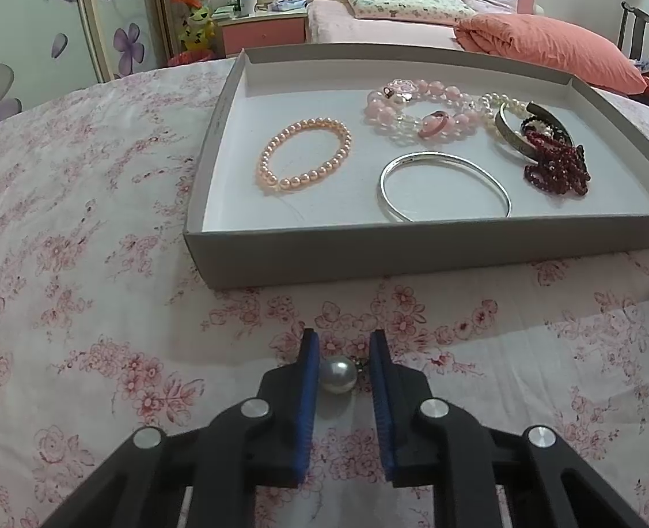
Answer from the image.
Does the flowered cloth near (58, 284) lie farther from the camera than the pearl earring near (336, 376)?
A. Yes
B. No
A
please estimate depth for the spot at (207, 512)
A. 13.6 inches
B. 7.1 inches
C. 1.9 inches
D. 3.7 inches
C
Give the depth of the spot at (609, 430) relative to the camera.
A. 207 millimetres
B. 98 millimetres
B
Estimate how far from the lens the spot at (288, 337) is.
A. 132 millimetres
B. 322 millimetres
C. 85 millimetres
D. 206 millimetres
A
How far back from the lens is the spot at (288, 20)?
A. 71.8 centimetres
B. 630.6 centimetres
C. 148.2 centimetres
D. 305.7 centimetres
C
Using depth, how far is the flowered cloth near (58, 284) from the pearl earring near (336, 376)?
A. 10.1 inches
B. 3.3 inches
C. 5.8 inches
C
